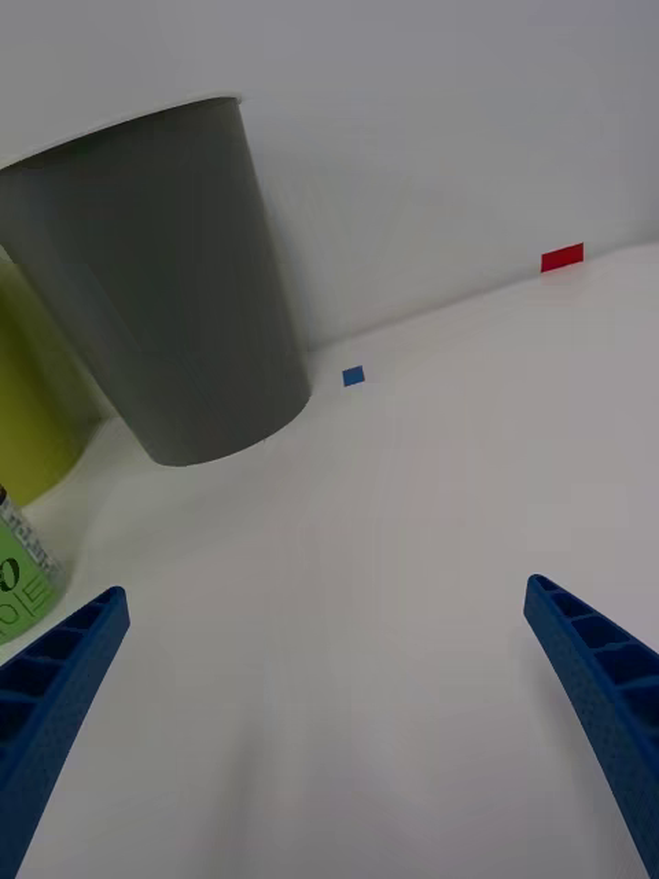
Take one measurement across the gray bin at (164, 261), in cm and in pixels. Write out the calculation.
Real size ~ 22.9 cm
Edges: (107, 130), (193, 462)
Size in the image = sqrt((193 - 107)**2 + (462 - 130)**2) = 343 px
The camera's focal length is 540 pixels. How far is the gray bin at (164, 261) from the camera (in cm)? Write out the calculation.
Distance = focal length * real size / size in the image = 540 * 22.9 / 343 = 36.1 cm
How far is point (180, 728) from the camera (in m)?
0.220
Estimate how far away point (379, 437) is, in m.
0.375
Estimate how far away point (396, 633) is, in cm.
22.8
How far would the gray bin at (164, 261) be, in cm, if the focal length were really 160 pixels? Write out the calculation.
Distance = focal length * real size / size in the image = 160 * 22.9 / 343 = 10.7 cm
